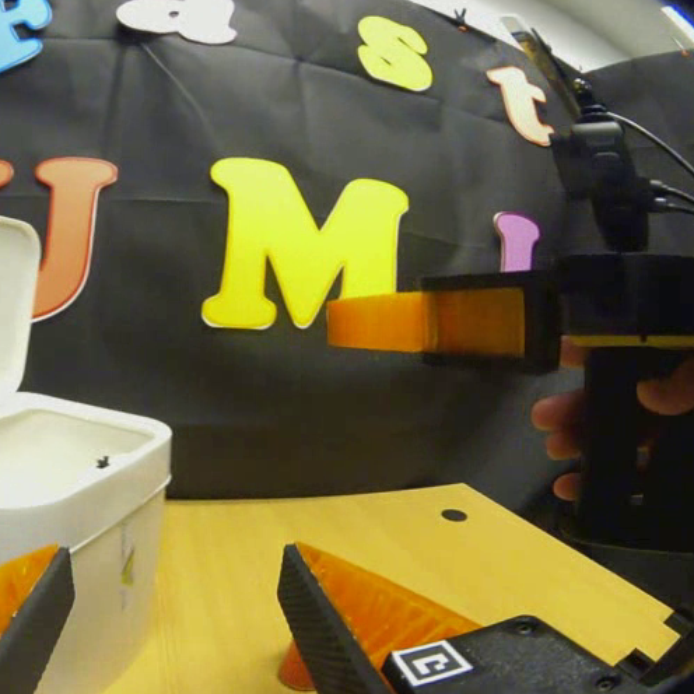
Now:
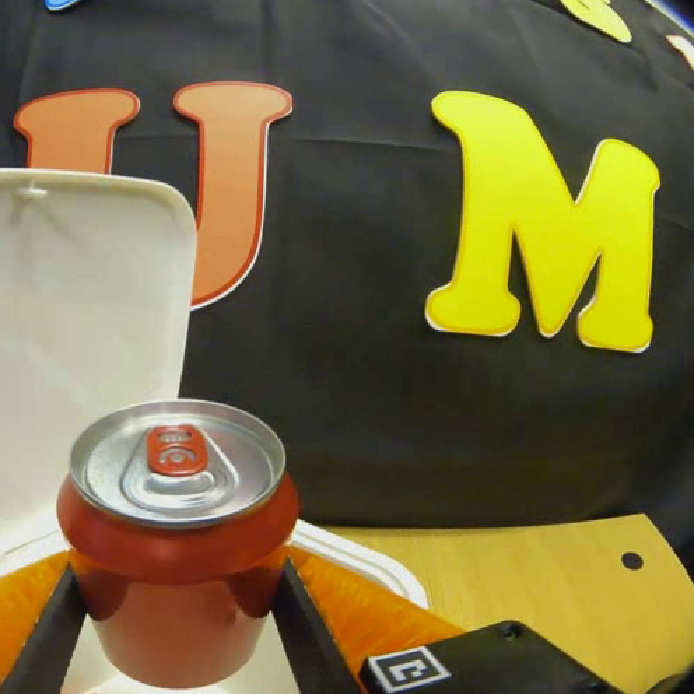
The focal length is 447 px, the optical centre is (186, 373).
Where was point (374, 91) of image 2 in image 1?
[173, 162]
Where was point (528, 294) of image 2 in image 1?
[281, 298]
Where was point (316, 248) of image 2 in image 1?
[123, 273]
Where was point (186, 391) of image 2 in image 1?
[28, 382]
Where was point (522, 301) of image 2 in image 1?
[277, 303]
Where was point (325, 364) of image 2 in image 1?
[131, 354]
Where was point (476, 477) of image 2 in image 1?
[268, 441]
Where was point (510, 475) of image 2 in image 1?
[298, 438]
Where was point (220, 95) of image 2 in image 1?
[68, 168]
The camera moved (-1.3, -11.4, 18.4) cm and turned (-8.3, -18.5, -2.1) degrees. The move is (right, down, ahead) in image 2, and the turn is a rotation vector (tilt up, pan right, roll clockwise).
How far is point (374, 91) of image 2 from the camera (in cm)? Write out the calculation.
In image 1: (173, 162)
Lens distortion: too large to triangulate
Depth ≈ 34.4 cm
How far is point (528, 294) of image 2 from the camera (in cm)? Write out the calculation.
In image 1: (281, 298)
Lens distortion: too large to triangulate
Depth ≈ 37.4 cm
